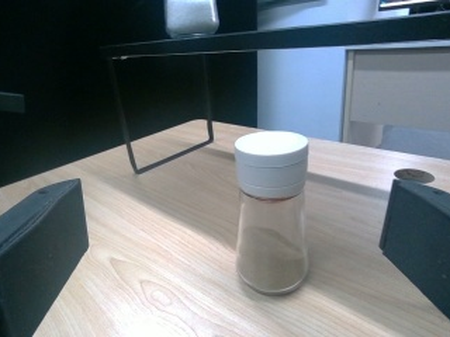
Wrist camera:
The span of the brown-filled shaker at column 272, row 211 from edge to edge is 6 cm.
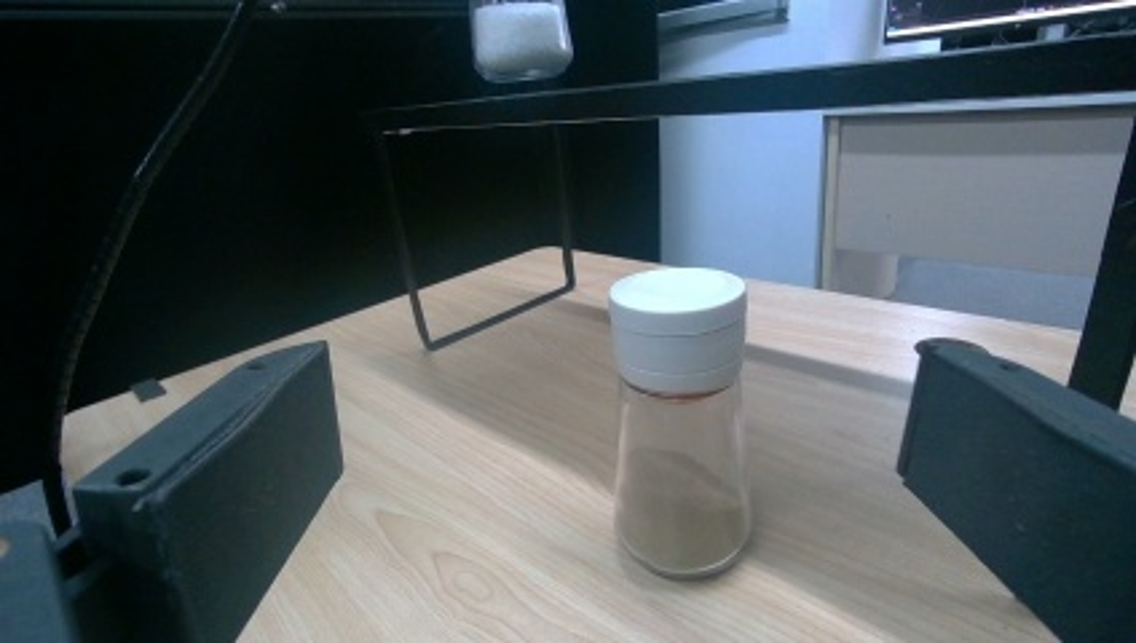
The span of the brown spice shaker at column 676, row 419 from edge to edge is 6 cm.
